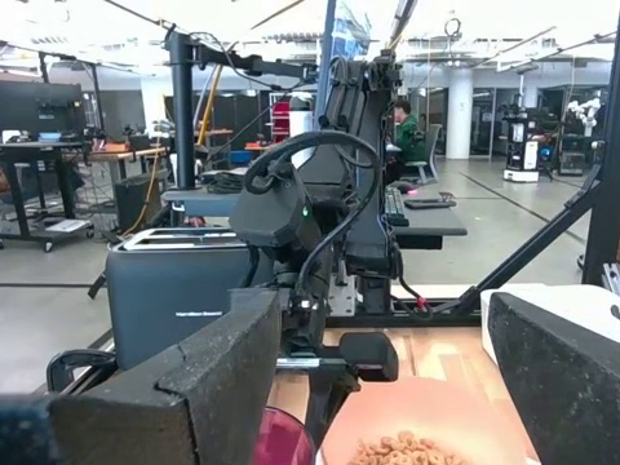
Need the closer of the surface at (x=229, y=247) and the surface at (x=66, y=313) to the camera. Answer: Checking the surface at (x=229, y=247) against the surface at (x=66, y=313), the one with less depth is the surface at (x=229, y=247).
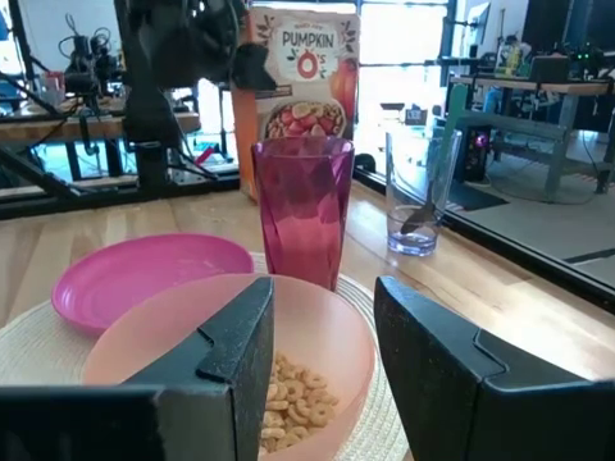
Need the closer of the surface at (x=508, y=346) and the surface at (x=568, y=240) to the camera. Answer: Checking the surface at (x=508, y=346) against the surface at (x=568, y=240), the one with less depth is the surface at (x=508, y=346).
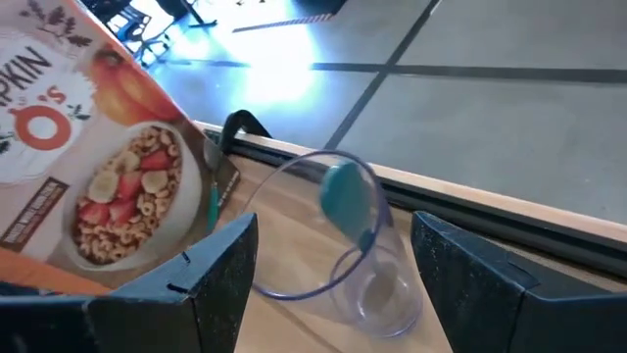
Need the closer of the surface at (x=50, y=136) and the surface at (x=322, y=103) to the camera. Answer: Checking the surface at (x=50, y=136) against the surface at (x=322, y=103), the one with less depth is the surface at (x=50, y=136).
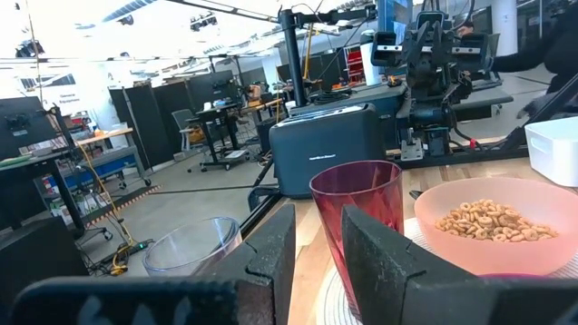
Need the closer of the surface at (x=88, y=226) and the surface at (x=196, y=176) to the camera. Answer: Checking the surface at (x=88, y=226) against the surface at (x=196, y=176), the one with less depth is the surface at (x=88, y=226).
